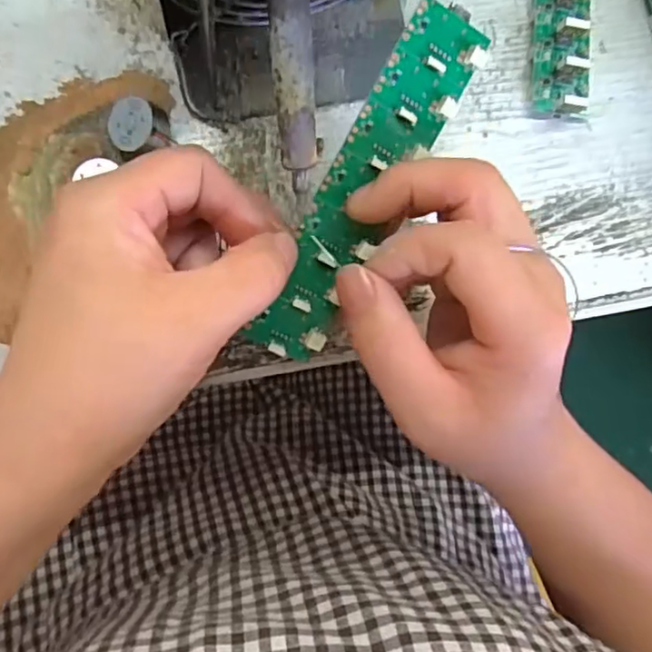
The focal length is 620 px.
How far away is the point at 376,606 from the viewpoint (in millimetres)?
250

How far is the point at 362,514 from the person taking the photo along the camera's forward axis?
16.05 inches

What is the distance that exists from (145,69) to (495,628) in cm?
27.5

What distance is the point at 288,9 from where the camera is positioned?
0.545 ft

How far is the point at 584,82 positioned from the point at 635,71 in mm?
32

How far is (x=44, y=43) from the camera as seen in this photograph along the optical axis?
10.65 inches

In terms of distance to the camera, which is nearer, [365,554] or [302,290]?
[302,290]

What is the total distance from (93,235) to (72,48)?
0.483ft

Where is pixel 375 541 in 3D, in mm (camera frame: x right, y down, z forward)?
(23, 103, 310)

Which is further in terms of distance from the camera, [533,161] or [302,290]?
[533,161]

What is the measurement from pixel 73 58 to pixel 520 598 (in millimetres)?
312

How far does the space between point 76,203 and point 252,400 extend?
0.358 meters

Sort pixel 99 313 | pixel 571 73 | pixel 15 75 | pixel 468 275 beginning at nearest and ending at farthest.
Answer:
1. pixel 99 313
2. pixel 468 275
3. pixel 15 75
4. pixel 571 73

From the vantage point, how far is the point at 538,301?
0.197 metres

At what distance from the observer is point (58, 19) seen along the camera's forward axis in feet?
0.892

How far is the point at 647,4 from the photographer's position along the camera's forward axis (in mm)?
311

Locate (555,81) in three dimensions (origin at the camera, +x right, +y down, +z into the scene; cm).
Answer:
(11.1, -11.9, 29.8)

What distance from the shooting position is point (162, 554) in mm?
379

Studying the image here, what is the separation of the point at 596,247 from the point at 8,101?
0.281 metres

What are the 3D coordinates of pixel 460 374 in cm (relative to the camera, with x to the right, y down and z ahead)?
(4.5, 1.6, 21.1)

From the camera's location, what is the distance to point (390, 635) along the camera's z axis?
23.7 cm

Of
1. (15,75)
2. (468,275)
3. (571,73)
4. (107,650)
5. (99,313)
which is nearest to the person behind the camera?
(99,313)

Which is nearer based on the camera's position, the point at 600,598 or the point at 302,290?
the point at 302,290
